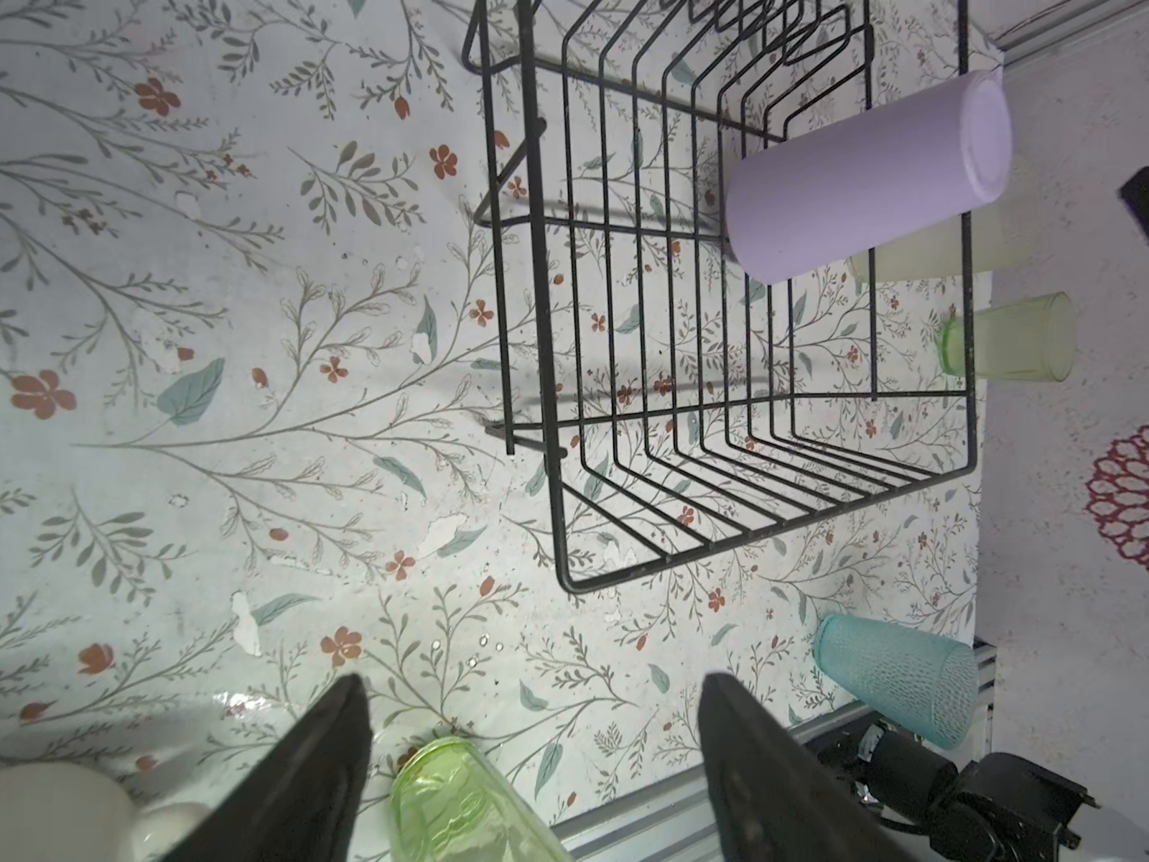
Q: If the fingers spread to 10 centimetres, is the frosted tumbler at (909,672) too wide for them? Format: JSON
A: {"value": false}
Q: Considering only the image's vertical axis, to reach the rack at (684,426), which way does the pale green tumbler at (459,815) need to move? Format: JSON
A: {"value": "up"}
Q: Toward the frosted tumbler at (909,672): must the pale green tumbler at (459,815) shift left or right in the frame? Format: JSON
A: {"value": "right"}
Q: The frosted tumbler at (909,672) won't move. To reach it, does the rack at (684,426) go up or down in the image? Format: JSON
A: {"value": "down"}
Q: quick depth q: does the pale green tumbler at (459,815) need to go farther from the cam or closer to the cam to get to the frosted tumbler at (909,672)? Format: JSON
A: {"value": "farther"}
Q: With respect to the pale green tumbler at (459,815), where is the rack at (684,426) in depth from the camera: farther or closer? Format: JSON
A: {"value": "farther"}
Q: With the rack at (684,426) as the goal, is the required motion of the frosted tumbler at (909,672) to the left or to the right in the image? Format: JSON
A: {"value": "left"}
